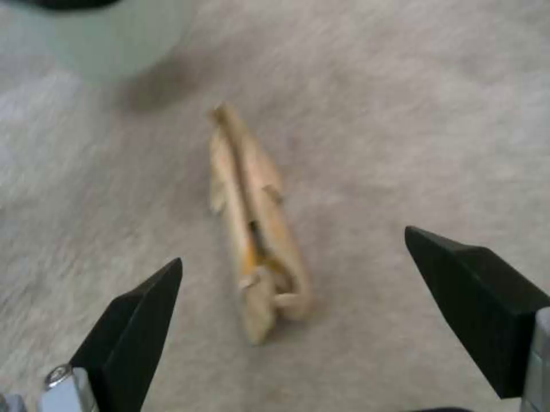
Depth to the spot at pixel (365, 299), please. -> It's 245 millimetres away.
What distance is the spot at pixel (491, 47) from the camera at? -> Estimated at 391 millimetres.
Estimate the real-world distance between the spot at pixel (365, 299) and the spot at pixel (109, 124). -> Somewhere around 339 millimetres.
Next: the spot at pixel (29, 325) or the spot at pixel (278, 119), which is closer to the camera? -> The spot at pixel (29, 325) sits closer.
From where the camera is, is the spot at pixel (109, 124) the more distant one compared to the spot at pixel (425, 248)? True or false? -> true
